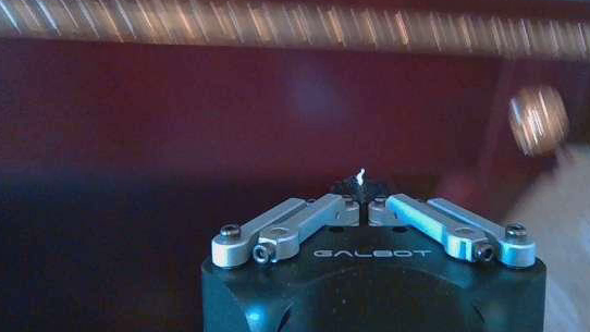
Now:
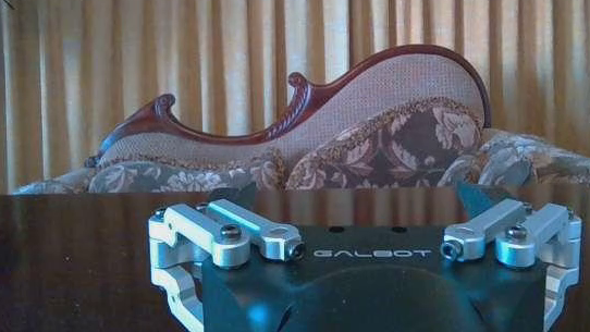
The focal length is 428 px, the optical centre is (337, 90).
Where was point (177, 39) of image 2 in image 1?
out of view
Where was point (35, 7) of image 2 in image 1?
out of view
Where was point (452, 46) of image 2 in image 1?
out of view
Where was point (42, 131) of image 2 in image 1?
out of view
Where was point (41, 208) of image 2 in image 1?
out of view
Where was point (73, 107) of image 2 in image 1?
out of view
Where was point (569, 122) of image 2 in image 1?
out of view
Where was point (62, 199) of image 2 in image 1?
out of view
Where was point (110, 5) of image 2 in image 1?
out of view
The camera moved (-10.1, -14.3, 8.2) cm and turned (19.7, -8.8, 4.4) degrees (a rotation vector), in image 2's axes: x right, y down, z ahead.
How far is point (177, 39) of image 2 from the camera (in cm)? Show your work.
Match in image 1: out of view, so can't triangulate
Depth by eye ~ 230.9 cm
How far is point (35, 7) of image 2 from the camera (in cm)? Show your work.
Match in image 1: out of view, so can't triangulate
Depth by eye ~ 229.6 cm
